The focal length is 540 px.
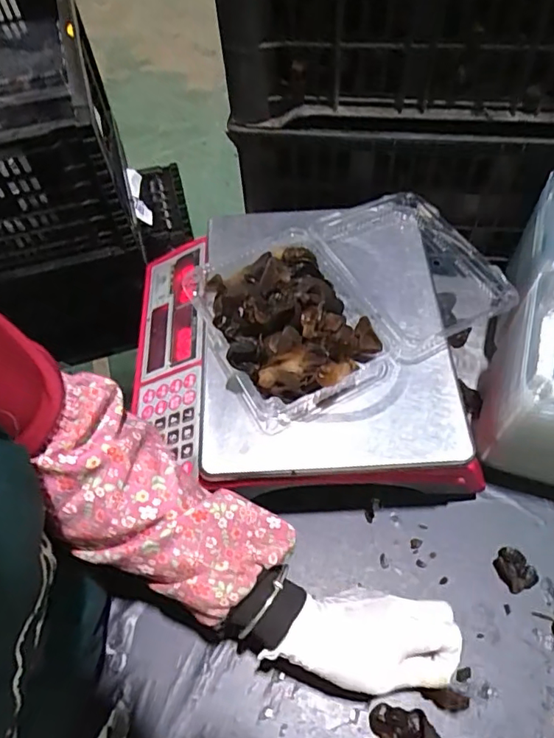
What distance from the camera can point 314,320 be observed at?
1.448ft

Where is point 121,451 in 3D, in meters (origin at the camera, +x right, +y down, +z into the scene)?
(-0.103, 0.054, 0.355)

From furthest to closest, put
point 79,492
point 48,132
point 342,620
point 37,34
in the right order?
point 37,34 > point 48,132 > point 342,620 > point 79,492

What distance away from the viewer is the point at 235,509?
0.389 metres

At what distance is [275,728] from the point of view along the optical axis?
0.424m

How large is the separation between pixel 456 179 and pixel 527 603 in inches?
16.37

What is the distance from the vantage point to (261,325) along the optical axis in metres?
0.463

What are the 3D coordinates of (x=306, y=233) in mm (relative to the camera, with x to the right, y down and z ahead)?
(28, -132, 524)

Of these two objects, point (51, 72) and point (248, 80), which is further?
point (51, 72)

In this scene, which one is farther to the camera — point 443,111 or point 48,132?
point 48,132

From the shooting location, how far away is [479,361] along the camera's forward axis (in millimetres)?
594

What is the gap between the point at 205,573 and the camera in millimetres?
367

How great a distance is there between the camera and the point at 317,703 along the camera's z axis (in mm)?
433

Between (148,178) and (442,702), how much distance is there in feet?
3.325

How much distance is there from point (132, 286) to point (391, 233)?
407 millimetres

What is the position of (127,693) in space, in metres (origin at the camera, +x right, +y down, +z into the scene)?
(-0.123, 0.268, 0.442)

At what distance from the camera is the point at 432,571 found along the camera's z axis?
1.591 feet

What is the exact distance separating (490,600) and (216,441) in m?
0.277

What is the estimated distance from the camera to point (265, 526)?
1.308 ft

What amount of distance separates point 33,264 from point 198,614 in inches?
20.60

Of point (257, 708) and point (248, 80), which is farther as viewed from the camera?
point (248, 80)

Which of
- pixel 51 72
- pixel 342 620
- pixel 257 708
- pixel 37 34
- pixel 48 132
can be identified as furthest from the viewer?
pixel 37 34

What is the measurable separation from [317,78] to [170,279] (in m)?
0.261
